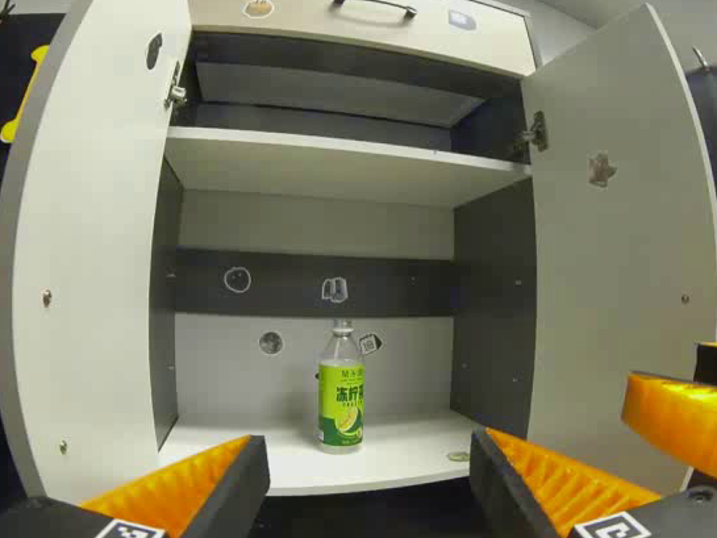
Question: Depth difference? the open cabinet @ (340, 155) vs. the point at (50, 362).
a. 53.4 cm b. 31.2 cm
Answer: b.

Question: Depth difference? the point at (554, 86) vs. the point at (641, 121).
a. 6.1 cm b. 12.7 cm
Answer: b.

Question: Depth difference? the point at (350, 199) vs. the bottle @ (341, 405).
a. 18.6 cm b. 28.6 cm
Answer: a.

Question: Depth difference? the point at (417, 340) vs. the point at (157, 388).
a. 18.3 cm b. 13.0 cm c. 25.8 cm
Answer: c.

